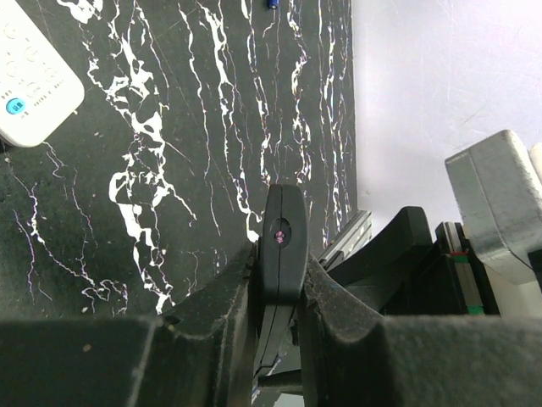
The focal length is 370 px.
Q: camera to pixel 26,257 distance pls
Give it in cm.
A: 20.2 centimetres
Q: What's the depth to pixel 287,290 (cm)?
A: 9.9 centimetres
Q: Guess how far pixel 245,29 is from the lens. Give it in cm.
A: 36.4 centimetres
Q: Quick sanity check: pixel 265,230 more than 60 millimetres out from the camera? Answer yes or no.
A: yes
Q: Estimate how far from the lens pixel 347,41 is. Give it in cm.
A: 62.7 centimetres
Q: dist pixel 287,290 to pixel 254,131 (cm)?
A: 31.0 centimetres
